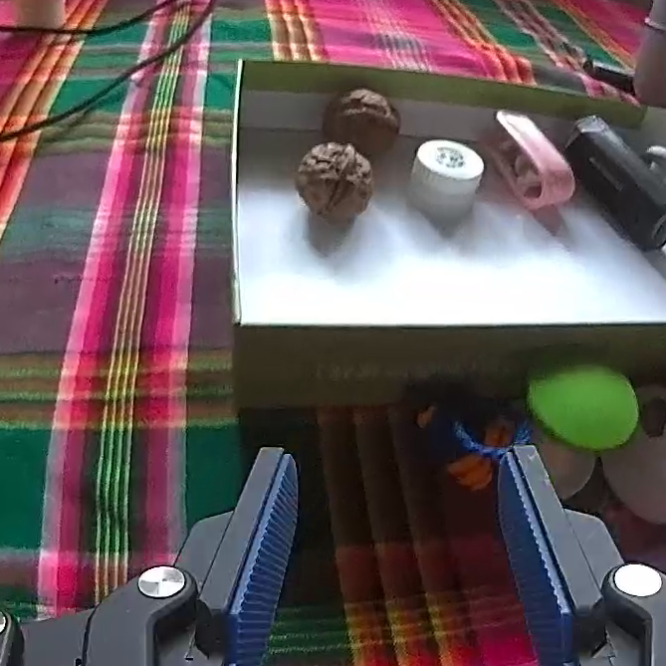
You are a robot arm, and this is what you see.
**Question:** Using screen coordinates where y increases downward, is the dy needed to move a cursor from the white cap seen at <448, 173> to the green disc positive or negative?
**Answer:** Positive.

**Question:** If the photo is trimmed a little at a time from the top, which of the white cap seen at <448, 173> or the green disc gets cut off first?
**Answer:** The white cap.

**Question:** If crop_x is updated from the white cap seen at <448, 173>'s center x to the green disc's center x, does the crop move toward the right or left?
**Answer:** Right.

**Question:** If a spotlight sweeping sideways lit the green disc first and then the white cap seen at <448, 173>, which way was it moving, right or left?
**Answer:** Left.

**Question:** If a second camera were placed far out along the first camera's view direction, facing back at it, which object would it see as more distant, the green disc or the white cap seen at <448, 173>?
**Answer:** The green disc.

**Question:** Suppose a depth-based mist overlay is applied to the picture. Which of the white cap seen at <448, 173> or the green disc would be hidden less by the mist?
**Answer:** The green disc.

